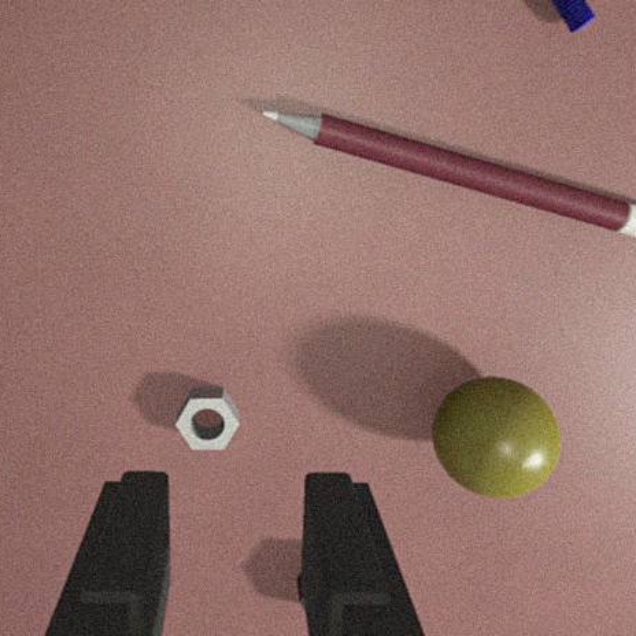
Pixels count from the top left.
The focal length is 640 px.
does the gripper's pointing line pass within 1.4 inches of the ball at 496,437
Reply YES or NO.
NO.
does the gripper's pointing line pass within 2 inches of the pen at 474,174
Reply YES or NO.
NO.
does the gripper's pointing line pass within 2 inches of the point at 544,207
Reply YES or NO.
NO.
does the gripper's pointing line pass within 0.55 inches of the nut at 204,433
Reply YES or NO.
NO.
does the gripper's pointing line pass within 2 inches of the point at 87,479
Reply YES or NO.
NO.
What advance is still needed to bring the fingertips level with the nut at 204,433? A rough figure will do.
Roughly 10 centimeters ahead of the tips.
